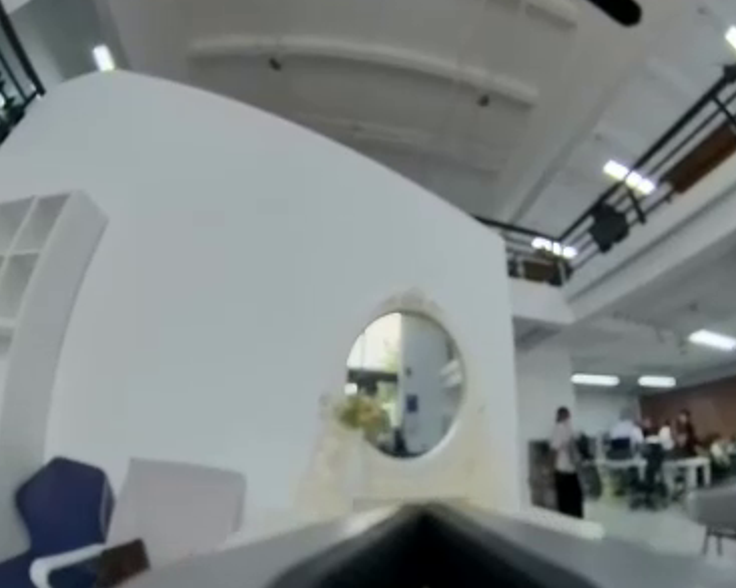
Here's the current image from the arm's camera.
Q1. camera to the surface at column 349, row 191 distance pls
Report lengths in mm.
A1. It's roughly 1472 millimetres from the lens.

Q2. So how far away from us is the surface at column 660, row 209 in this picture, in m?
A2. Roughly 2.289 metres from the viewpoint.

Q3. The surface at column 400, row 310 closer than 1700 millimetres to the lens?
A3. yes

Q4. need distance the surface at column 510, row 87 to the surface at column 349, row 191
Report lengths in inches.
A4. That's roughly 183.3 inches.

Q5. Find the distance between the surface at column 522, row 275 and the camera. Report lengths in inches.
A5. I'd say 138.9 inches.

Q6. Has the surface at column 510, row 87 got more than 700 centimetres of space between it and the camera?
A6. no

